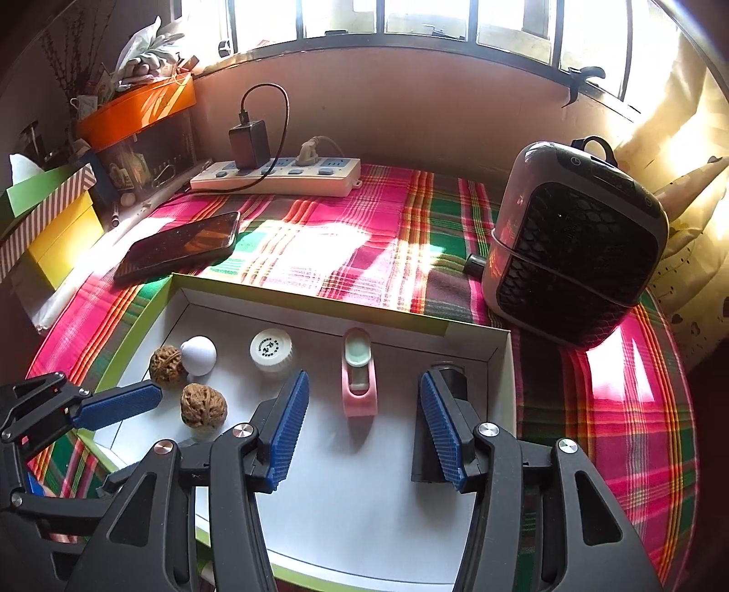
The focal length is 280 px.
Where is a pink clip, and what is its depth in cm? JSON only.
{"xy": [358, 364], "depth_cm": 14.7}
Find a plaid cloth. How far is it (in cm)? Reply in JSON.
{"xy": [391, 245], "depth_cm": 25.5}
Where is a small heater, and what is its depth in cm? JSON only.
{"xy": [578, 241], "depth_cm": 12.0}
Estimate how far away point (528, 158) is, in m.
0.12
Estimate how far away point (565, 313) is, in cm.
14.9
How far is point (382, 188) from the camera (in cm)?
33.6
